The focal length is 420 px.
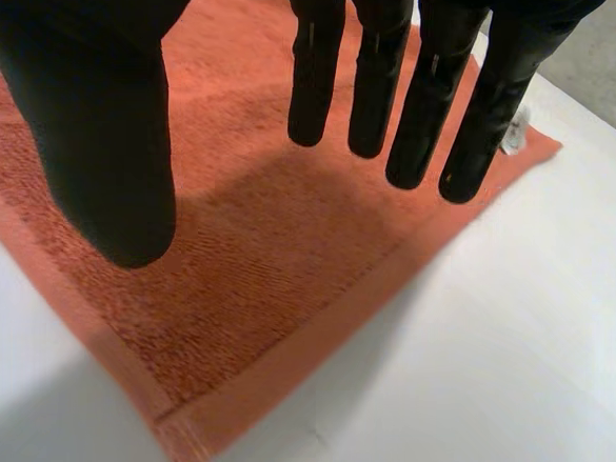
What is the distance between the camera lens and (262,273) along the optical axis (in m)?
0.162

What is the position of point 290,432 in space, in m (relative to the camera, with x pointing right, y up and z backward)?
(-0.005, -0.062, -0.127)

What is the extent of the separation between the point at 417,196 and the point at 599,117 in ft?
1.680

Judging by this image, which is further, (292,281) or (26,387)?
(292,281)

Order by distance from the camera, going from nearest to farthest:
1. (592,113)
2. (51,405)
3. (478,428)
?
1. (51,405)
2. (478,428)
3. (592,113)

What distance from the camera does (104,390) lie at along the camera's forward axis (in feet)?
0.379

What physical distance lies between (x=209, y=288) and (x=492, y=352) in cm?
12.5

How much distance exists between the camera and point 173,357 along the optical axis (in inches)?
5.05

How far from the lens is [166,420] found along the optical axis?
116mm

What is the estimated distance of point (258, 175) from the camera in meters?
0.199

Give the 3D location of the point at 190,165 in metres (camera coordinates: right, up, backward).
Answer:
(-0.053, 0.029, -0.186)

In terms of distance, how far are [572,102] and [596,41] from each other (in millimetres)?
81

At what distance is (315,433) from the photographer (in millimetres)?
129

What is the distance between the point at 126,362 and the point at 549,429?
0.163 metres

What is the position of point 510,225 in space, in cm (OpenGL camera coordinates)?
(12.4, 0.3, -25.1)

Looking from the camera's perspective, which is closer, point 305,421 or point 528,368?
point 305,421

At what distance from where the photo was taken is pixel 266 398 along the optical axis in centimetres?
13.1

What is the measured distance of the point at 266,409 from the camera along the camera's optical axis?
12.8 centimetres

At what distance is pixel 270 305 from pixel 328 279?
0.098ft

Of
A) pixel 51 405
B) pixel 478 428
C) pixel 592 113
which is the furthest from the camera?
pixel 592 113

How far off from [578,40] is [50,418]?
70.3cm

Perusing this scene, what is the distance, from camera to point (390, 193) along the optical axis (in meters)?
0.231
